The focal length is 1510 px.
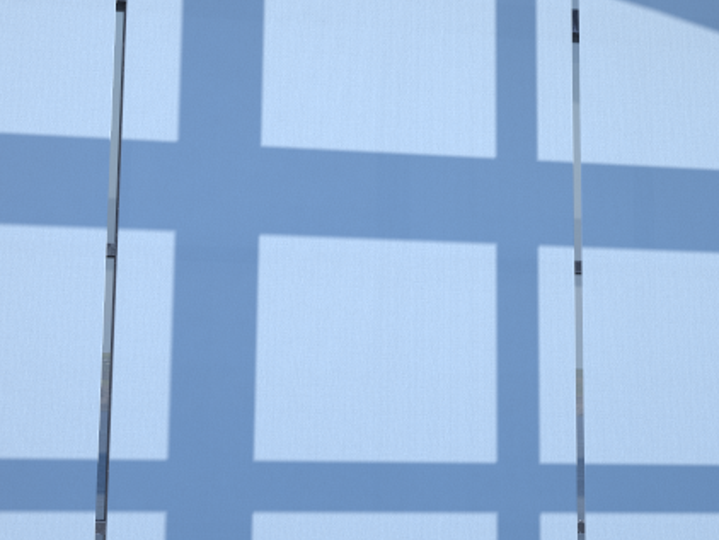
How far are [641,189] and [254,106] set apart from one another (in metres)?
1.17

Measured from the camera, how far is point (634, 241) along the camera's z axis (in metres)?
4.44

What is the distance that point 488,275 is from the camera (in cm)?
433

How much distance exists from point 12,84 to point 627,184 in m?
1.79

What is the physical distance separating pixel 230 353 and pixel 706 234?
146 centimetres

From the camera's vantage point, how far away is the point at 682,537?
437 centimetres

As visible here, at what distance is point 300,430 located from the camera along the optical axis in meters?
4.17

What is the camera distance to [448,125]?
14.3 ft

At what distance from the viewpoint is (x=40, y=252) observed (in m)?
4.07

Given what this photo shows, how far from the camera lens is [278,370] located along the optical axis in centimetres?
418

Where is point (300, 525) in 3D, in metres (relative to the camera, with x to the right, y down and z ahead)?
(-0.16, 0.69, 4.15)

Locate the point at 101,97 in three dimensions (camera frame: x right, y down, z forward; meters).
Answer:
(-0.71, -0.48, 4.15)

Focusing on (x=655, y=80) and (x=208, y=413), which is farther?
(x=655, y=80)

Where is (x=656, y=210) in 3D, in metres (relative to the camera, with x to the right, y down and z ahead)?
(0.88, -0.18, 4.46)

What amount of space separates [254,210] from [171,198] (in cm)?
23

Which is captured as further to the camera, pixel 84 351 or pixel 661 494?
pixel 661 494

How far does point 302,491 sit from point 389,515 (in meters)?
0.25

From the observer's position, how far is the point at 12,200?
160 inches

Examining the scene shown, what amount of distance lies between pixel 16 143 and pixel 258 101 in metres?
0.68

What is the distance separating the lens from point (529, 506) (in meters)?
4.29
